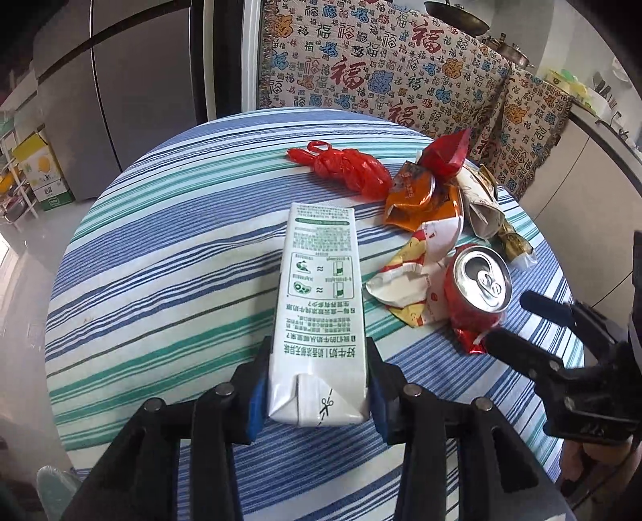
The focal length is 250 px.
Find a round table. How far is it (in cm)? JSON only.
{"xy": [161, 273], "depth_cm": 16.1}
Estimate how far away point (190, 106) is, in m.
0.605
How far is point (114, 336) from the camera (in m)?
0.127
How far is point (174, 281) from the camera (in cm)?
15.9
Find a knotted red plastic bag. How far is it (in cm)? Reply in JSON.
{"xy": [349, 170], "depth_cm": 21.9}
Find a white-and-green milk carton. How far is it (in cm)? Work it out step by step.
Location: (319, 289)
Endpoints: (275, 314), (364, 314)
Size in the image = 364 − 275 = 89 px
Real size ≈ 4.0 cm
Distance from the camera = focal length × real size / size in the image = 250 × 4.0 / 89 = 11.2 cm
